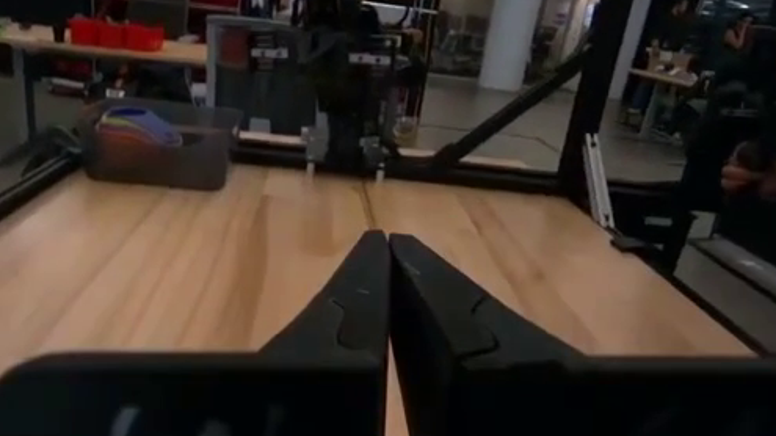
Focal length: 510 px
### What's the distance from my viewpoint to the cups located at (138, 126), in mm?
620 mm

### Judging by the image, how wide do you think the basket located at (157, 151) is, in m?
0.193 m

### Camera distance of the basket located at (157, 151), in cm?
62.0 cm

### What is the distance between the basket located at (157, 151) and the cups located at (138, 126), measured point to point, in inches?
1.5 in

